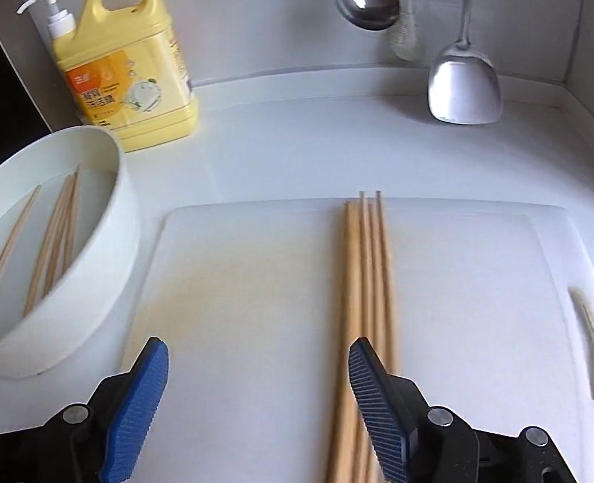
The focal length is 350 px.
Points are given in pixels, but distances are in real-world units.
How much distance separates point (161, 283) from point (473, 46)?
40.9 cm

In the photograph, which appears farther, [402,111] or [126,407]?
[402,111]

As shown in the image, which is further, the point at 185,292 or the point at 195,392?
the point at 185,292

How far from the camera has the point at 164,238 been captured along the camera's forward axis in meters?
0.295

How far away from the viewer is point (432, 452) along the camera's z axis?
6.6cm

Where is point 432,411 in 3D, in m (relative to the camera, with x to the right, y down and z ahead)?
(0.034, 0.041, 0.074)

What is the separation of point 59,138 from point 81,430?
389 mm

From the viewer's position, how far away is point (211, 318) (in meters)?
0.241

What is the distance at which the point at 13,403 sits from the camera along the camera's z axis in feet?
0.694

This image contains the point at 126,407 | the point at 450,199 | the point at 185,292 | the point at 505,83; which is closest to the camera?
the point at 126,407

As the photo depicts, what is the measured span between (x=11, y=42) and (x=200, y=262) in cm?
37.8

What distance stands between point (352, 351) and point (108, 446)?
8.2cm

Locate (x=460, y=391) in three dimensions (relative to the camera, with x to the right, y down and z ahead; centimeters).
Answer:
(10.6, 9.2, 19.0)

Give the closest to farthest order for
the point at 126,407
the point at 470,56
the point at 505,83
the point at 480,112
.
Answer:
the point at 126,407
the point at 470,56
the point at 480,112
the point at 505,83

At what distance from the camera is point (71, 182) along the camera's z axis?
34.6cm

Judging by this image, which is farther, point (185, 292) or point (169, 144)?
point (169, 144)

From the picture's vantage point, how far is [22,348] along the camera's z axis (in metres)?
0.181

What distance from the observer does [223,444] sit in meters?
0.185

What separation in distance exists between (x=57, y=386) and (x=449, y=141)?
17.92 inches

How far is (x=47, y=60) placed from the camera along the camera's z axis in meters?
0.346

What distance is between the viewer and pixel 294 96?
43.5cm

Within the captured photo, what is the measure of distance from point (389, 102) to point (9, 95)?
49.2cm

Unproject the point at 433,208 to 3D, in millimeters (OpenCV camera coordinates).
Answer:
(117, -29, 284)
